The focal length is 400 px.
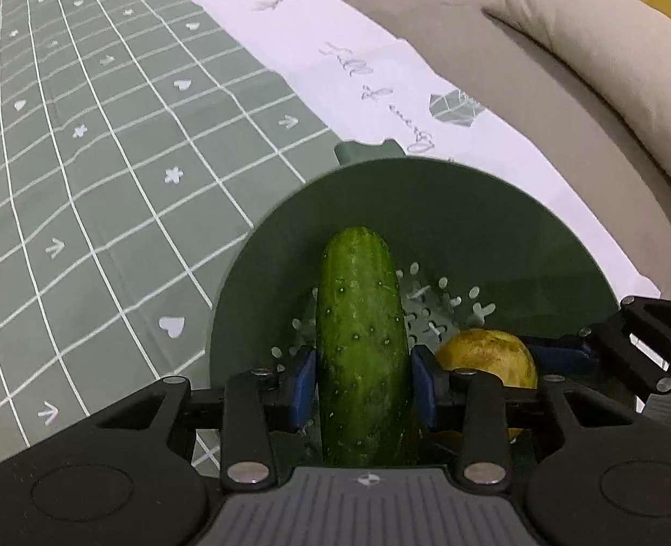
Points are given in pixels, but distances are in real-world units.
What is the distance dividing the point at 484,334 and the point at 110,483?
17.1 centimetres

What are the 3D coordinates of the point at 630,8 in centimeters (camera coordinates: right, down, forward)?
(42.4, -38.8, 37.4)

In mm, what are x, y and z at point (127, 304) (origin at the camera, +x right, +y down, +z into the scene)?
(-124, 19, 217)

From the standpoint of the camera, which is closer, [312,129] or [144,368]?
[144,368]

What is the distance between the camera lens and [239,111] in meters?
0.295

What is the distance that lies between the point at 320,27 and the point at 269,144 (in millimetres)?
185

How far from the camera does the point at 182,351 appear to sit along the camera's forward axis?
21.1 centimetres

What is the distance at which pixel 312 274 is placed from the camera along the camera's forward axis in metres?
0.198

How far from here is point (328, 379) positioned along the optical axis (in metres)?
0.140

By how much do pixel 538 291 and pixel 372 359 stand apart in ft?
0.341

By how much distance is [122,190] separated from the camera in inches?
9.80

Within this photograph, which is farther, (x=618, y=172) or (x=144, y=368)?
(x=618, y=172)

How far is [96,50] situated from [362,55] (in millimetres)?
278

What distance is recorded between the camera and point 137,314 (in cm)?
21.5

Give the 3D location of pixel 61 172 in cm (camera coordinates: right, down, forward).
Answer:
(-21.0, -7.3, 24.8)

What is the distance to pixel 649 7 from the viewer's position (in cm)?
41.7

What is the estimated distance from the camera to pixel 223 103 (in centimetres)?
29.7

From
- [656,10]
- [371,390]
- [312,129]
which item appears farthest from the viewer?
[656,10]

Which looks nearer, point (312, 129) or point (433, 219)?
point (433, 219)

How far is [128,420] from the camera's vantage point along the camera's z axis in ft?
0.268

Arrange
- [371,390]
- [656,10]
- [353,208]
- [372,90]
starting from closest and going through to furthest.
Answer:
[371,390], [353,208], [372,90], [656,10]

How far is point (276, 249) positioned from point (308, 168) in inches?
4.93

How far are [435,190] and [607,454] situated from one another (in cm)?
15.7
